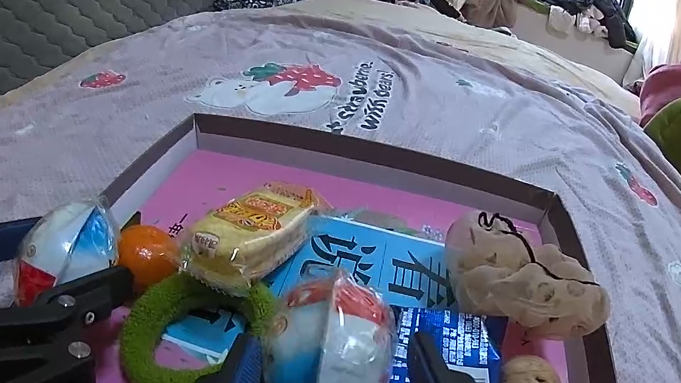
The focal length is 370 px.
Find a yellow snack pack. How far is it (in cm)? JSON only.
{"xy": [231, 247], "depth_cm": 15.3}
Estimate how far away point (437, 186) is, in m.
0.266
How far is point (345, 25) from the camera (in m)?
0.632
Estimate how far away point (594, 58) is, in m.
1.889
